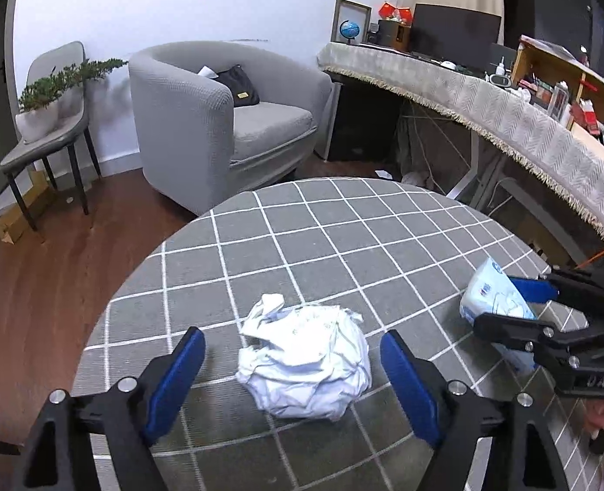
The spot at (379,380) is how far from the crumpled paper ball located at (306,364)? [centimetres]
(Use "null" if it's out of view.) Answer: approximately 5.8 cm
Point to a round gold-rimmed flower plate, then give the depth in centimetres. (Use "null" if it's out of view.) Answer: null
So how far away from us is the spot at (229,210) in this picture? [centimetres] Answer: approximately 21.3 cm
